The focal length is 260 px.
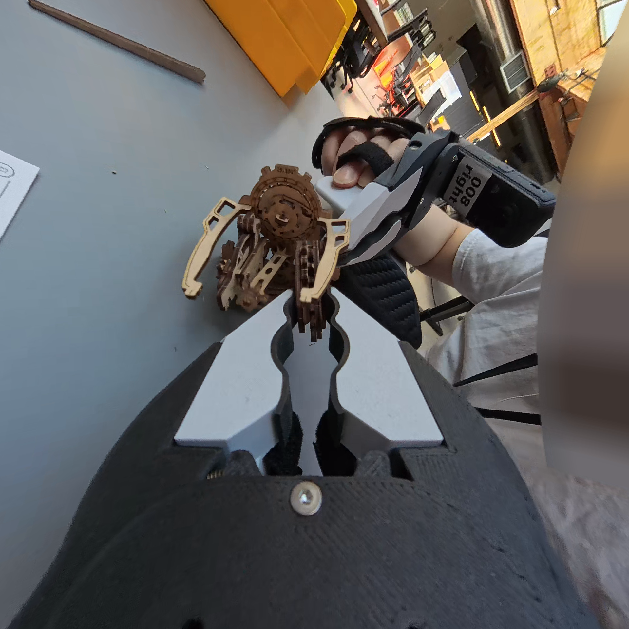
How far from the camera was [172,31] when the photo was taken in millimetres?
218

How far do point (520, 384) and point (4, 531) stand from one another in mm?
384

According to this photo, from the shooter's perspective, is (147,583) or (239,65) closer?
(147,583)

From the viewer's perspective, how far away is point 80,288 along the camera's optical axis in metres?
0.111

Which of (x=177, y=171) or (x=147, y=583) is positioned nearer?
(x=147, y=583)

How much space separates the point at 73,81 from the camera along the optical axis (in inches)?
5.55

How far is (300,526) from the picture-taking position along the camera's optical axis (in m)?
0.047

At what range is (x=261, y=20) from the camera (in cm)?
27.5

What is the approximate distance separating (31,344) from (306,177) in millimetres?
134

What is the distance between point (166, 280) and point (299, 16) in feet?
1.035

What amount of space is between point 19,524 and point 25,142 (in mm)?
148

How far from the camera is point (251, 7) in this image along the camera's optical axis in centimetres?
26.8

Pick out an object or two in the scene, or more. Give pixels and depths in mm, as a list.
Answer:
- wooden model (272, 238): 150 mm
- dark wooden stick (119, 44): 170 mm
- yellow bin (289, 44): 284 mm
- grey table (85, 204): 124 mm

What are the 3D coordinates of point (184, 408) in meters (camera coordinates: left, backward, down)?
(0.035, -0.072, 0.026)

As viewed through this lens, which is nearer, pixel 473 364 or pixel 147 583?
pixel 147 583

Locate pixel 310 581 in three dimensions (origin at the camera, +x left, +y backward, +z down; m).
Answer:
(0.001, -0.041, 0.041)

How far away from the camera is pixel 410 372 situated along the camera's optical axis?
0.269 feet

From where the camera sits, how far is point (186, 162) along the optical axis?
0.588 ft
